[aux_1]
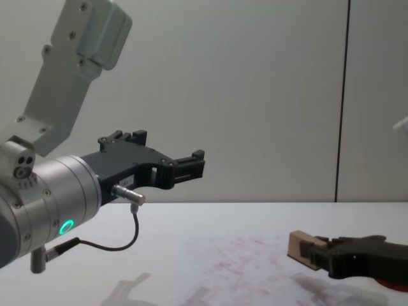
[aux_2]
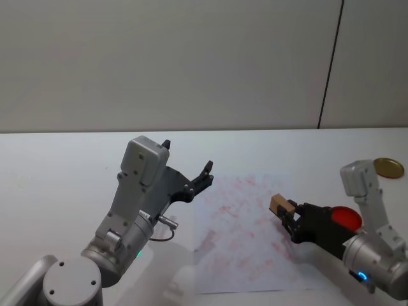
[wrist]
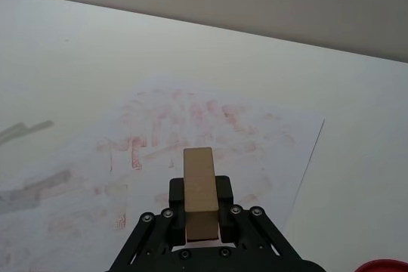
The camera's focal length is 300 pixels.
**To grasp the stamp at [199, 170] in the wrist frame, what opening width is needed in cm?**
1.8 cm.

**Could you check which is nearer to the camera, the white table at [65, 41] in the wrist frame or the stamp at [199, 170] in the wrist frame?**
The stamp.

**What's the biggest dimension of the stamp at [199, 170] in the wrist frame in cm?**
5.3 cm.

